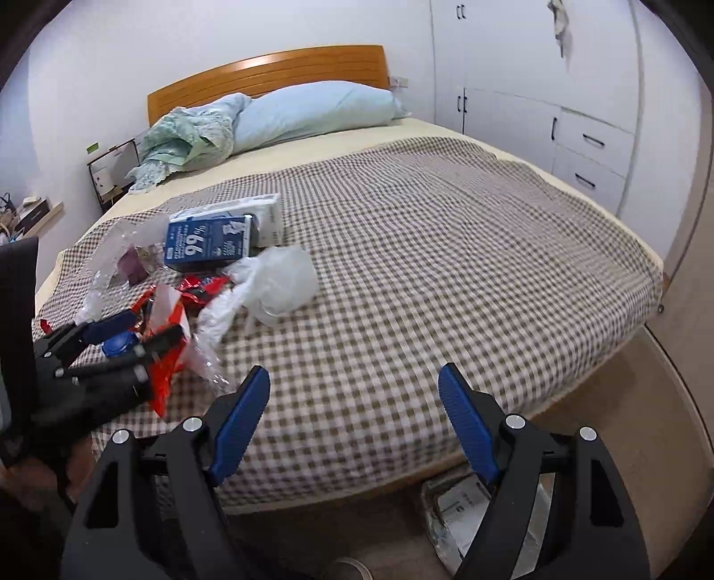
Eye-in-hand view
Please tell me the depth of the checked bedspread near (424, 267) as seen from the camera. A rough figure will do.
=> From the viewpoint of this photo, the checked bedspread near (424, 267) is 13 inches away.
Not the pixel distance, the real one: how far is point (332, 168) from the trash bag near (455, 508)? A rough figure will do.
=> The distance from point (332, 168) to the trash bag near (455, 508) is 33 inches.
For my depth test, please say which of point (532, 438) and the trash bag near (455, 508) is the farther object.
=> Between point (532, 438) and the trash bag near (455, 508), the more distant from the lens is the trash bag near (455, 508).
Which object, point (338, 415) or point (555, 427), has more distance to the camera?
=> Of point (338, 415) and point (555, 427), the more distant from the viewpoint is point (555, 427).
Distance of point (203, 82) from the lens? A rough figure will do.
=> The image puts point (203, 82) at a depth of 47 inches.
